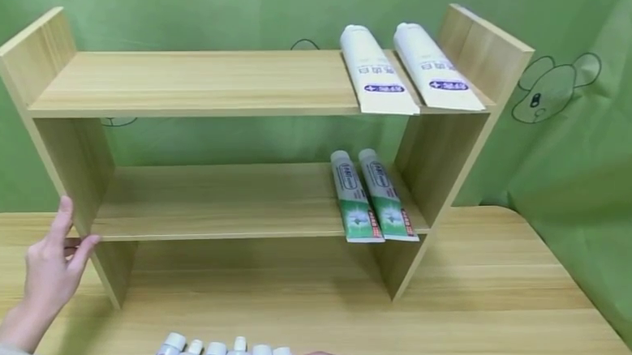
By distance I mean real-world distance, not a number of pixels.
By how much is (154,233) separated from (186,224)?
0.038m

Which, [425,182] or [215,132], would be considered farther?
[215,132]

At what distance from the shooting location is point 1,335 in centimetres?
32.7

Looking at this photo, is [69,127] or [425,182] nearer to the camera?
[69,127]

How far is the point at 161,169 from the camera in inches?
20.92

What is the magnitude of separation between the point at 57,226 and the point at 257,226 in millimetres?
216

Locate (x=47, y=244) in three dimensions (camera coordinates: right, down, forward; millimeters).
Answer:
(-275, 76, 362)

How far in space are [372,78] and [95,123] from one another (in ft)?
1.067

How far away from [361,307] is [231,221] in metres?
0.256

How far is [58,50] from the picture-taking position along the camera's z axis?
372 millimetres

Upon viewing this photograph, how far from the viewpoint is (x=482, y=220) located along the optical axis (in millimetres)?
764

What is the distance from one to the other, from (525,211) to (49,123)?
30.46 inches

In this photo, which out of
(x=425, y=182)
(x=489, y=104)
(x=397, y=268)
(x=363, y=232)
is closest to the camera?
(x=489, y=104)

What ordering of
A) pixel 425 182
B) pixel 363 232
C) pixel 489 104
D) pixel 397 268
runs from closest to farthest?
pixel 489 104
pixel 363 232
pixel 425 182
pixel 397 268

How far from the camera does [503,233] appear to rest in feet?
2.452

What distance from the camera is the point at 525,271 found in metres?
0.679

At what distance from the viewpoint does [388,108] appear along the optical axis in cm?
33.9

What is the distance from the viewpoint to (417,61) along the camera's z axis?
0.396 meters

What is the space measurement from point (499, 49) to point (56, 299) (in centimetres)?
49.4

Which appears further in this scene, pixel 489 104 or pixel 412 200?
pixel 412 200

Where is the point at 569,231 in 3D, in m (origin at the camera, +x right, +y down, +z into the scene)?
(0.400, 0.100, 0.692)

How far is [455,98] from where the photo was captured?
35.9 centimetres

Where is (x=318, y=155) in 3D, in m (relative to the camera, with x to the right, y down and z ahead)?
(0.003, -0.040, 0.656)
